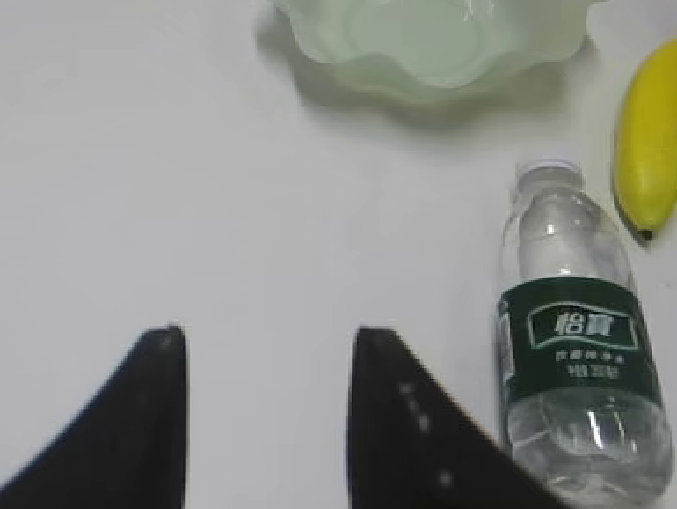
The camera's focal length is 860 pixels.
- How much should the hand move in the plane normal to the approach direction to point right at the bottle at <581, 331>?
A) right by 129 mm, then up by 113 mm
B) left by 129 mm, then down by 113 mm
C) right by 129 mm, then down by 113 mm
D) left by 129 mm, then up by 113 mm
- C) right by 129 mm, then down by 113 mm
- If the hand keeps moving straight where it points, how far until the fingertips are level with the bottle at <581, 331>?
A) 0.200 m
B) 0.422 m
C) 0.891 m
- A) 0.200 m
